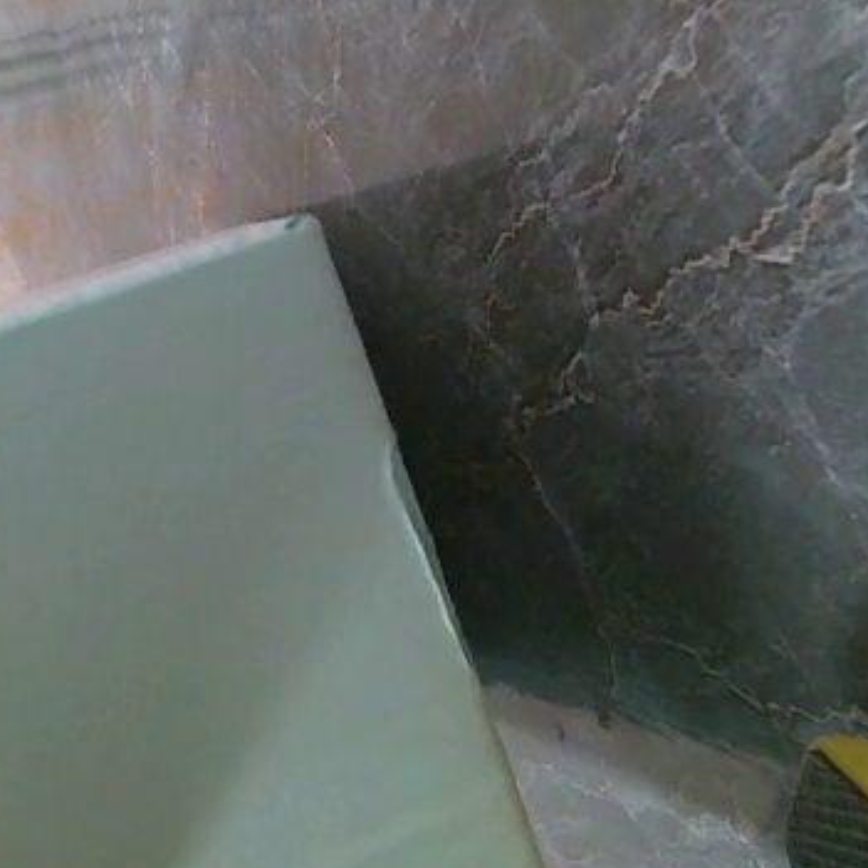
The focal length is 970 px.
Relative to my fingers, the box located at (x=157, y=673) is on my left.
